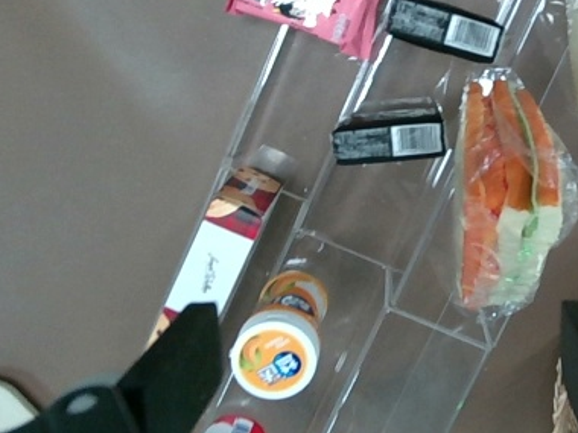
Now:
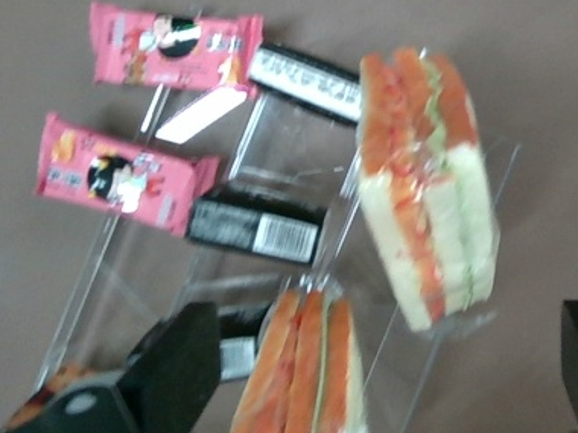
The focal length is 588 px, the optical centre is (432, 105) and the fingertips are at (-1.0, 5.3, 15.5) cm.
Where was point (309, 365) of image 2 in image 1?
[513, 124]
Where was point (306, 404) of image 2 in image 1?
[520, 145]
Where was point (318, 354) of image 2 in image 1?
[519, 119]
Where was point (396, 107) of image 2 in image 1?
out of view
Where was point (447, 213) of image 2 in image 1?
out of view
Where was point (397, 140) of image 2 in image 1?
out of view
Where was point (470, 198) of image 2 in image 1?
out of view
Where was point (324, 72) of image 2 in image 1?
out of view
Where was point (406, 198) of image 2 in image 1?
out of view
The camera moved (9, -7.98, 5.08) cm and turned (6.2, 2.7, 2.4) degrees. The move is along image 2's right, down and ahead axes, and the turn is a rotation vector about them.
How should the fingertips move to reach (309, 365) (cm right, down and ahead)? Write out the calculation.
Match in image 1: (513, 124)
Lens distortion: small
Without the rotation = (513, 124) rotated by (-6.2, -2.7, -2.4) degrees = (488, 185)
Shift in y = 185 - 365 = -180 px
Pixels from centre = 185 - 105 = 80 px
Depth = (focal length * move down - pixels from centre * move ahead) / shift = (588 * (-7.98) - 80 * 5.08) / (-180) = (-4692.24 - 406.4) / (-180) = -5098.64 / (-180) = 28.3 cm
Right of the camera = (x - centre x) * depth / focal length = (309 - 432) * 28.3 / 588 = -5.9 cm
Down from the camera = (y - centre y) * depth / focal length = (365 - 105) * 28.3 / 588 = 12.5 cm
Offset = (right, down, depth) - fingertips = (-5.9, 12.5, 28.3) - (-1.0, 5.3, 15.5) = (-4.9, 7.2, 12.8) cm
Between the fingers? no
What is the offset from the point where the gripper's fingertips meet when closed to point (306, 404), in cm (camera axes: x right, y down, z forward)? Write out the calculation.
Match in image 1: (520, 145)
Lens distortion: small
Without the rotation = (520, 145) rotated by (-6.2, -2.7, -2.4) degrees = (496, 206)
Shift in y = 206 - 404 = -198 px
Pixels from centre = 206 - 105 = 101 px
Depth = (focal length * move down - pixels from centre * move ahead) / shift = (588 * (-7.98) - 101 * 5.08) / (-198) = (-4692.24 - 513.08) / (-198) = -5205.32 / (-198) = 26.3 cm
Right of the camera = (x - centre x) * depth / focal length = (306 - 432) * 26.3 / 588 = -5.6 cm
Down from the camera = (y - centre y) * depth / focal length = (404 - 105) * 26.3 / 588 = 13.4 cm
Offset = (right, down, depth) - fingertips = (-5.6, 13.4, 26.3) - (-1.0, 5.3, 15.5) = (-4.6, 8.1, 10.8) cm
Between the fingers? no
